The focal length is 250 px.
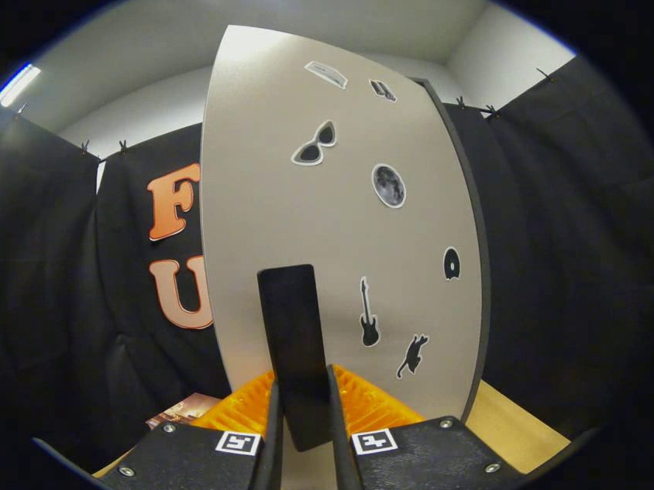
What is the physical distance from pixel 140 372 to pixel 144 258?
0.553 m

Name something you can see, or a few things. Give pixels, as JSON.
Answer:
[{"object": "shoe cabinet door", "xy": [272, 205]}, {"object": "dark upright handle", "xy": [294, 337]}, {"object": "tall pale-grey cabinet door", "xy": [304, 205]}, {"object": "black cloth wall", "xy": [581, 228]}, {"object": "light wooden floor", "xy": [513, 429]}]

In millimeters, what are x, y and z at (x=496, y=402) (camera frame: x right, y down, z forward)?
(575, 571, 525)

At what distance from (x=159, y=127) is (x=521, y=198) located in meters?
1.853

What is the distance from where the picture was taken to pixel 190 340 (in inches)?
30.31

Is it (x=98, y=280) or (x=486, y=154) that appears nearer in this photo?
(x=98, y=280)

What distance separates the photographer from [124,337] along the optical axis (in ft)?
2.321

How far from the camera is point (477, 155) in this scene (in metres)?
1.038

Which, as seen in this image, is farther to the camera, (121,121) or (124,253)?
(121,121)

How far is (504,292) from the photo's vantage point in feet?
3.162

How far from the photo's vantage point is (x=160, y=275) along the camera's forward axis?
791 mm

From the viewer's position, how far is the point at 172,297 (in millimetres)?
782

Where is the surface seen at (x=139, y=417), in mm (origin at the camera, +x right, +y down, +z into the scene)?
(-759, 803, 571)

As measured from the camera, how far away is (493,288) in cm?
96.8

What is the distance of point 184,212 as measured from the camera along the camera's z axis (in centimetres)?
81.8

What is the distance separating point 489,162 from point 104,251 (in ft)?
6.006

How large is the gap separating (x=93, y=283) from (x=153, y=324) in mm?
332

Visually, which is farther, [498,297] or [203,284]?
[498,297]
